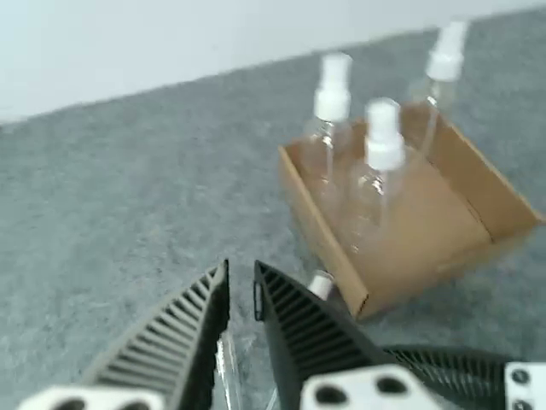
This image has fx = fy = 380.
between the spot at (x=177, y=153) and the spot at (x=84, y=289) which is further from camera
The spot at (x=177, y=153).

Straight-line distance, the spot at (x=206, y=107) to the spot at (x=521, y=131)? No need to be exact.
About 31 cm.

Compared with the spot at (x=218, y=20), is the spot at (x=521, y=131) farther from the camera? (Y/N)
N.

